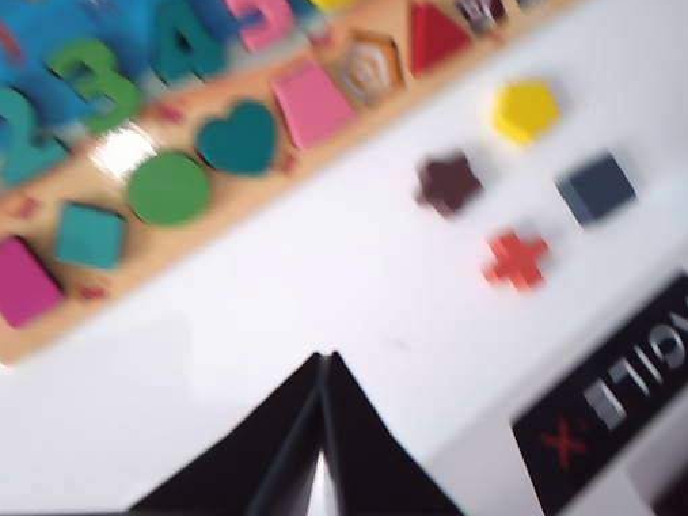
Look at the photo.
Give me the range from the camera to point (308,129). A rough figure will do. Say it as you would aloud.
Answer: fourteen inches
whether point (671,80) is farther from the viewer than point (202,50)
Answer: yes
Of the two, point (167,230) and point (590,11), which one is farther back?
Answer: point (590,11)
